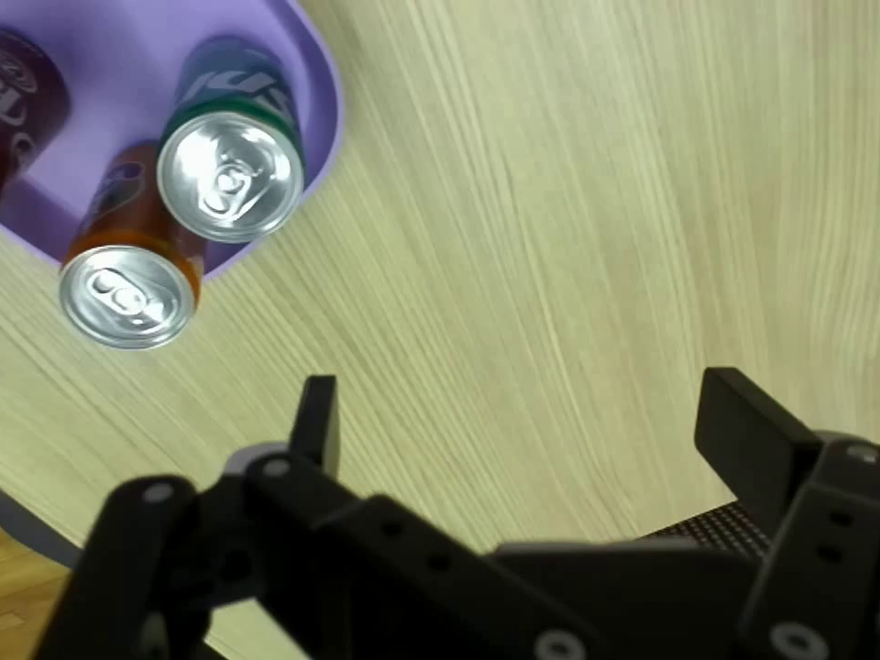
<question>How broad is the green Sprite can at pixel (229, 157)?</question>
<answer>51mm</answer>
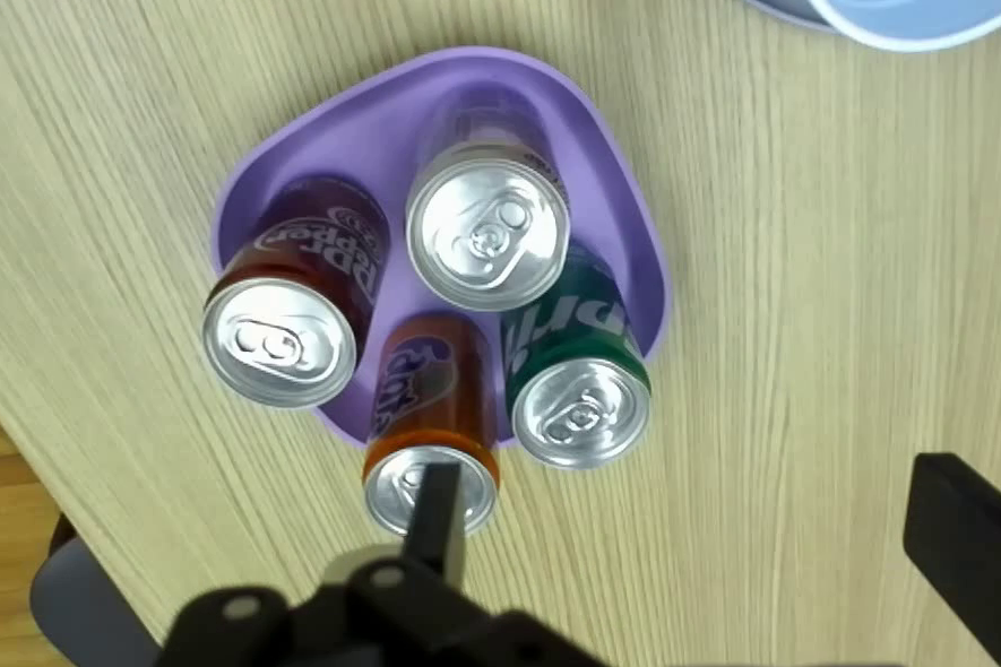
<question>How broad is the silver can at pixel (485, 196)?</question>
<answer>50mm</answer>
